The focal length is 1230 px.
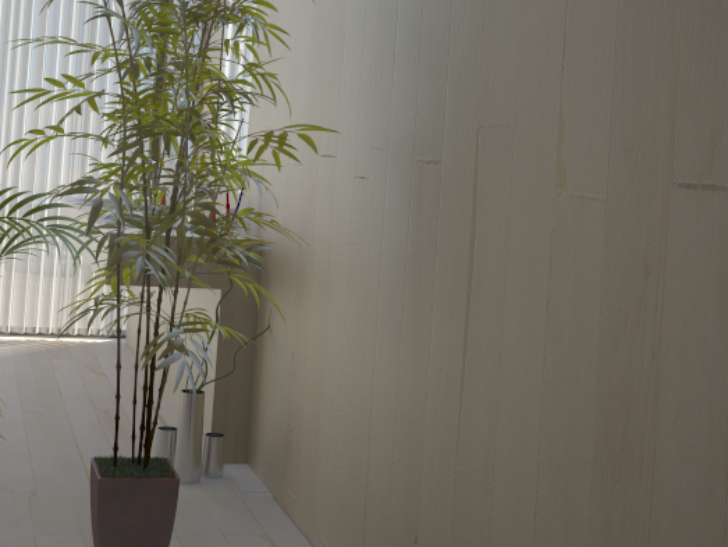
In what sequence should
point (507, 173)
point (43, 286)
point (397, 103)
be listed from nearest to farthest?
point (507, 173)
point (397, 103)
point (43, 286)

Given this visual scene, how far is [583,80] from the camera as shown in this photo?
6.89 feet

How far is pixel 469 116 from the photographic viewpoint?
257cm

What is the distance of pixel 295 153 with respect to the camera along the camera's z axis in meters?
3.91

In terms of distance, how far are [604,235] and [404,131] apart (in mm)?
1008

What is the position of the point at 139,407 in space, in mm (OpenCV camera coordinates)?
(-921, 544, 5124)

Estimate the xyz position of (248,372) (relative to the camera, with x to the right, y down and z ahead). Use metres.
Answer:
(-0.40, 0.34, 4.34)

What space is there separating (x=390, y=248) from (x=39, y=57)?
12.9ft

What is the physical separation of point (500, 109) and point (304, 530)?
5.50 ft

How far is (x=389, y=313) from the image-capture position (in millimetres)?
3016

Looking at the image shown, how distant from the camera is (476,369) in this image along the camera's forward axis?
2508 mm

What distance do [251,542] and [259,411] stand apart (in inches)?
29.4

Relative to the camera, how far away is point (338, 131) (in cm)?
347

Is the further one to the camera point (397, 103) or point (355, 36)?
point (355, 36)

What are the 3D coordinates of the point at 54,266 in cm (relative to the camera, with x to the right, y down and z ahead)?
(-165, -3, 653)

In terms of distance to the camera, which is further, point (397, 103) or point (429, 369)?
point (397, 103)

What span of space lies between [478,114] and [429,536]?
2.97ft

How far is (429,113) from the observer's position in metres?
2.79

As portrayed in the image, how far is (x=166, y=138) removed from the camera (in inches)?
110

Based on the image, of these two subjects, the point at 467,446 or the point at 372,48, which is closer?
the point at 467,446

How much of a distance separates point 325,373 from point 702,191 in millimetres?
1879

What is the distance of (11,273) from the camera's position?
21.1ft

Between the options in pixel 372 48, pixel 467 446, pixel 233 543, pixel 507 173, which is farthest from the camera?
pixel 233 543
